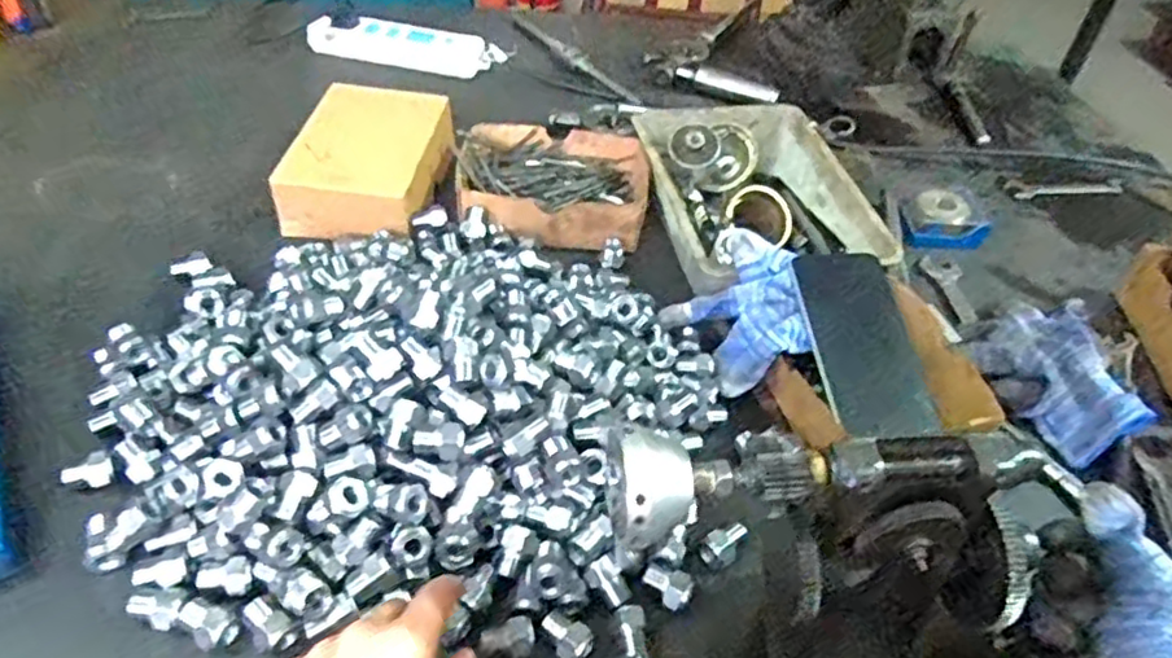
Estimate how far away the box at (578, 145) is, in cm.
74.7
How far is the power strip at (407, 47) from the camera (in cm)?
95.2
